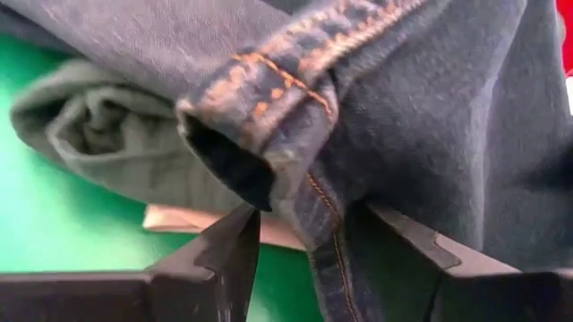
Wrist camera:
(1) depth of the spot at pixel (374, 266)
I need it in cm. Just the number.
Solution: 9.4
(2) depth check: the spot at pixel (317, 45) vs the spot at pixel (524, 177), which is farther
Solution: spot at pixel (524, 177)
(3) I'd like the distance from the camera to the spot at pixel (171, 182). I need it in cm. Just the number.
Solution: 13.4
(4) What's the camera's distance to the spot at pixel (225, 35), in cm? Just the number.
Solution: 10.5
